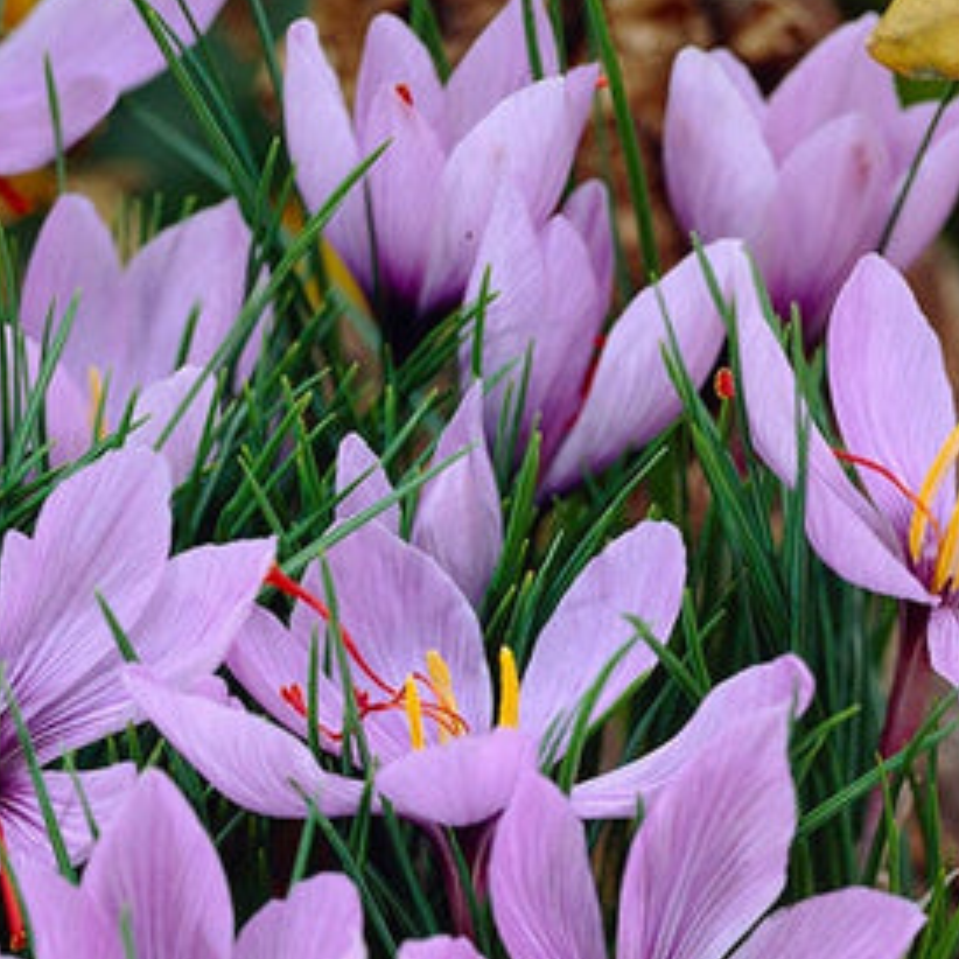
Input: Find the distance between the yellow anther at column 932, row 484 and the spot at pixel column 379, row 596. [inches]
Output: 2.2
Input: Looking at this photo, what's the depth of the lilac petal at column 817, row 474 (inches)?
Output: 13.4
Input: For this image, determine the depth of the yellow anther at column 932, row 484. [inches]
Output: 13.8
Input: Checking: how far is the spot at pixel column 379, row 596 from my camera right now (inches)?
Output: 13.5
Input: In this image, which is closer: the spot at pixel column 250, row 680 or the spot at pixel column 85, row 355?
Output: spot at pixel column 250, row 680
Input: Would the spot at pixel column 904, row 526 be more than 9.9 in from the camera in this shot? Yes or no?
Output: Yes.
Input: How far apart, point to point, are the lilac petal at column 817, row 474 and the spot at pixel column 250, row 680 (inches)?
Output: 2.3
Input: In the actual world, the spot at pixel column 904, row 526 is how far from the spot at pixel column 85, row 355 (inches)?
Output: 3.8
